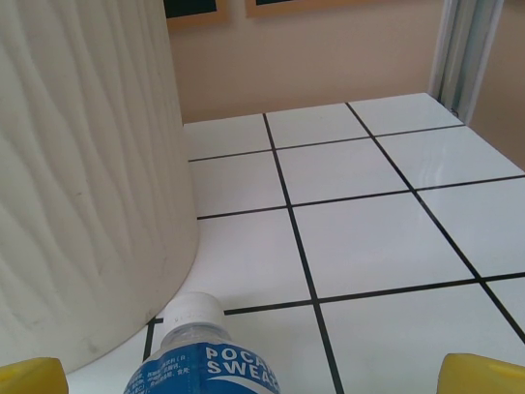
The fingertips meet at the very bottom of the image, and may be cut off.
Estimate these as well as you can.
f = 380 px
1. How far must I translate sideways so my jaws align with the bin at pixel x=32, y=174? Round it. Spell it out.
Eight centimetres left
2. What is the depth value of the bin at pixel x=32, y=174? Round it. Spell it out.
Thirteen centimetres
